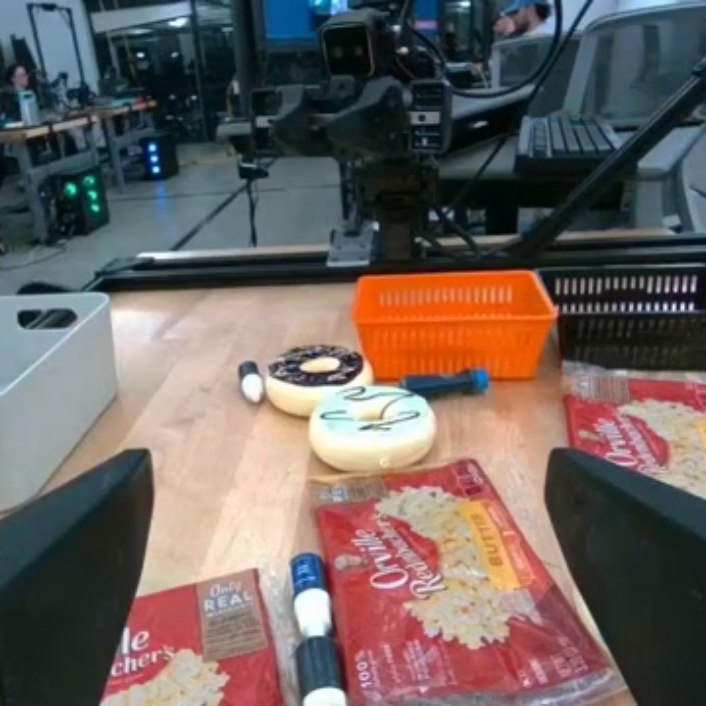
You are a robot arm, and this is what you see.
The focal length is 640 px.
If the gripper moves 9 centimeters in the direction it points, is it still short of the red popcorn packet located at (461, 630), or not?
Yes.
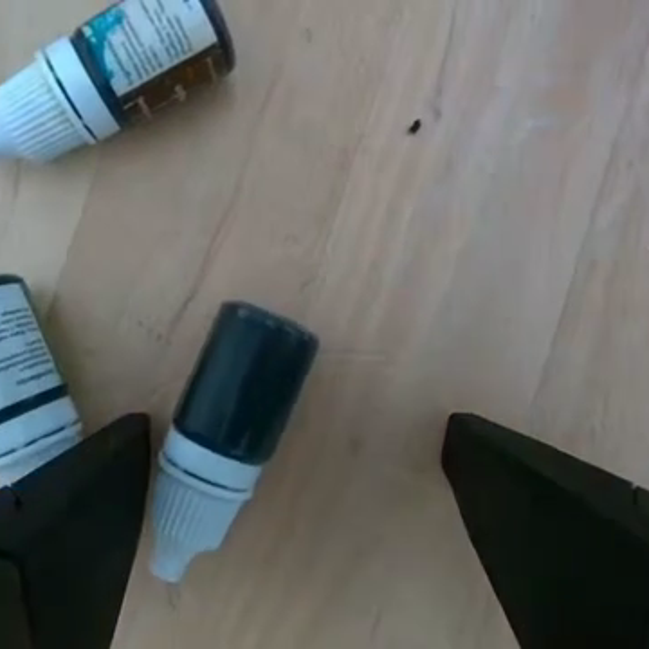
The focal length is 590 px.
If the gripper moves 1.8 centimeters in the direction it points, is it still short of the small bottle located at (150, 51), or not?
No.
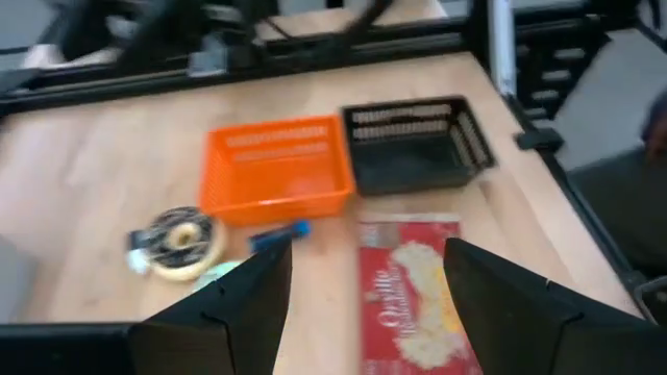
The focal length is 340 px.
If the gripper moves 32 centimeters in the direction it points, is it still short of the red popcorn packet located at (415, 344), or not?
No.
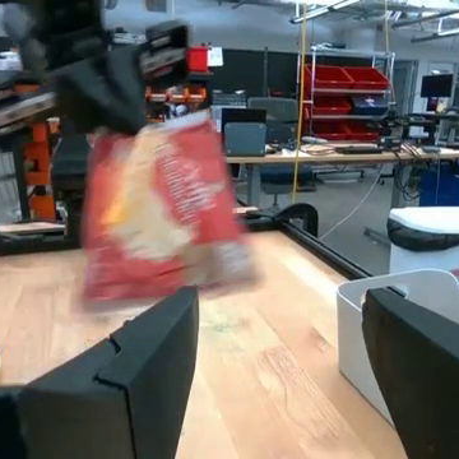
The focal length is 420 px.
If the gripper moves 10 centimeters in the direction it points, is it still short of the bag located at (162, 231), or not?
Yes.
